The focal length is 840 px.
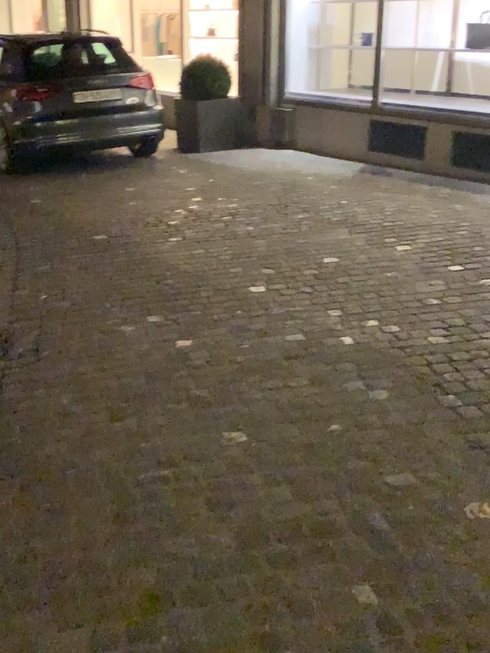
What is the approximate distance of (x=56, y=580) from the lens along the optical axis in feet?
7.39

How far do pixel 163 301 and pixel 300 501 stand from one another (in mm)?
2072

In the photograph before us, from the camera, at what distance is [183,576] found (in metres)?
2.25

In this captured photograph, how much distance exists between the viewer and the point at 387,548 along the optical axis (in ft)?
7.76

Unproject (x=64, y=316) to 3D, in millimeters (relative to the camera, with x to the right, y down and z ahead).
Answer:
(-924, -50, 4261)

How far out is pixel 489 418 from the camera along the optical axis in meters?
3.10

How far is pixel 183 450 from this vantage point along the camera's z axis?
291cm

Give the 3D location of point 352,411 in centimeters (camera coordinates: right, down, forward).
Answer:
(40, 31, 317)

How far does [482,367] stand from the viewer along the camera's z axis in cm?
352

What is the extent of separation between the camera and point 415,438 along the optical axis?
9.71 ft

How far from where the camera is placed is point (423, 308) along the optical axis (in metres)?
4.20

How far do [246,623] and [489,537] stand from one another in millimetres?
773

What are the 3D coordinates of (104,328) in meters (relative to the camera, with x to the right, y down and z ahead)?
(-0.69, 0.01, 4.09)

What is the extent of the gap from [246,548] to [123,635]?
448 mm

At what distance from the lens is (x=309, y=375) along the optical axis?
349 centimetres
